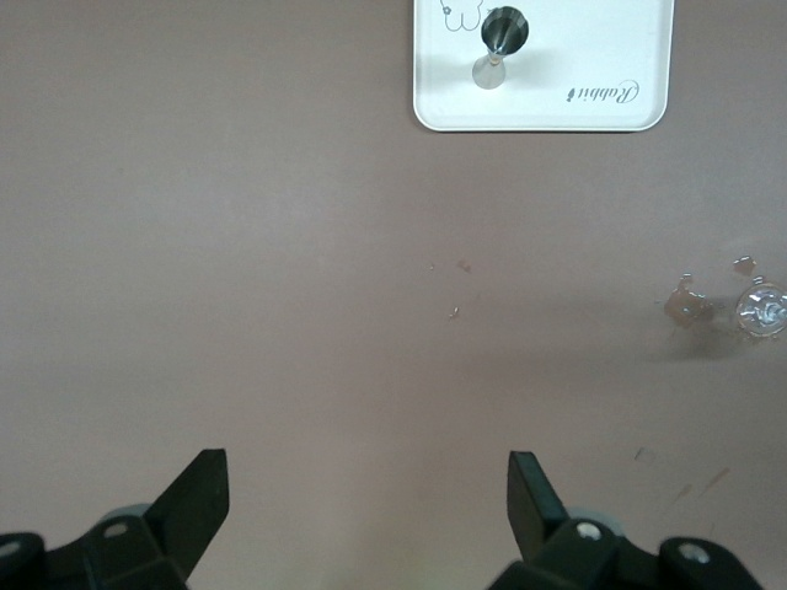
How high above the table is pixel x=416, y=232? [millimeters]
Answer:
0
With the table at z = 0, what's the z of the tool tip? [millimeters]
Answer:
463
